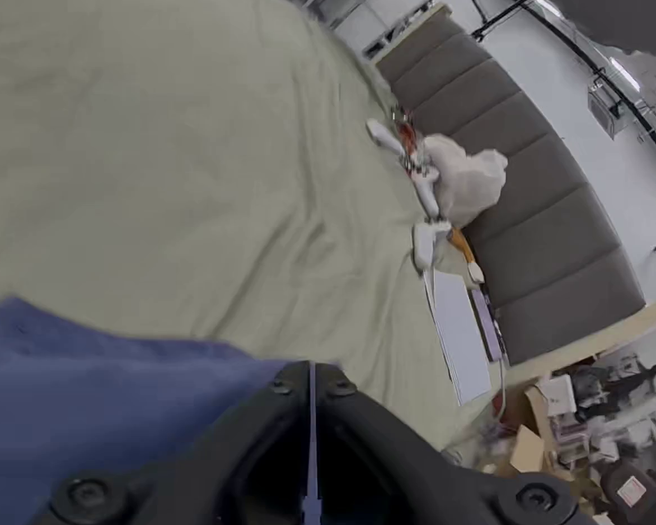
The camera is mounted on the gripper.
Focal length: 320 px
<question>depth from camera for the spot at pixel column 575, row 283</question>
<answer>roughly 57.7 cm</answer>
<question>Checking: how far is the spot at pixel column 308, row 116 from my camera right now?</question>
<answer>roughly 43.2 cm</answer>
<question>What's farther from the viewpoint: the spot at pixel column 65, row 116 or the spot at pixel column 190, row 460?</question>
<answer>the spot at pixel column 65, row 116</answer>
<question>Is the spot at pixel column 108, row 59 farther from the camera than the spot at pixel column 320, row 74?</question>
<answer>no</answer>
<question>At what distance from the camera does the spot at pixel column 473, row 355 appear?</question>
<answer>roughly 48.1 cm</answer>
